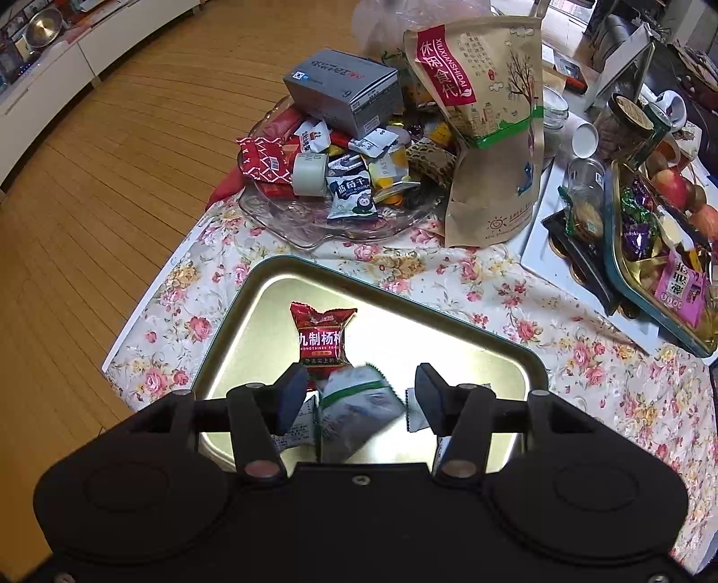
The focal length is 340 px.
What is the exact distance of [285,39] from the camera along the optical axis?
3.240ft

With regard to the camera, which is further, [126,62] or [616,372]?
[126,62]

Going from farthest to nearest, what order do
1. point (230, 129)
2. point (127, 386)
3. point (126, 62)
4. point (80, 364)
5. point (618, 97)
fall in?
point (126, 62) → point (230, 129) → point (80, 364) → point (618, 97) → point (127, 386)

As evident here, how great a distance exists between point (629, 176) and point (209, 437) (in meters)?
0.56

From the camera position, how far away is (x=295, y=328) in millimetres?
309

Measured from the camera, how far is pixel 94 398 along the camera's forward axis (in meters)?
0.55

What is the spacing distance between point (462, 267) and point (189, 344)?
0.28 meters

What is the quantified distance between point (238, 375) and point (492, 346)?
0.794ft

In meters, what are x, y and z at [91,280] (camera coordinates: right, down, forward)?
(-0.686, -0.032, 0.642)

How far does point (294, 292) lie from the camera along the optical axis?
0.32m

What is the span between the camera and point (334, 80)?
303 millimetres

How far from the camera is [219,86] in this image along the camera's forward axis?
876mm

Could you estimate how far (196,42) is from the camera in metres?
1.03

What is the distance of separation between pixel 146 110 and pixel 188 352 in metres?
1.06

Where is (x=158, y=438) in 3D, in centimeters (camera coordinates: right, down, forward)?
(-4.7, 3.4, 6.2)

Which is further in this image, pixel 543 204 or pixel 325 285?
pixel 543 204

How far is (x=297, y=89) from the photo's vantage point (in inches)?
13.16
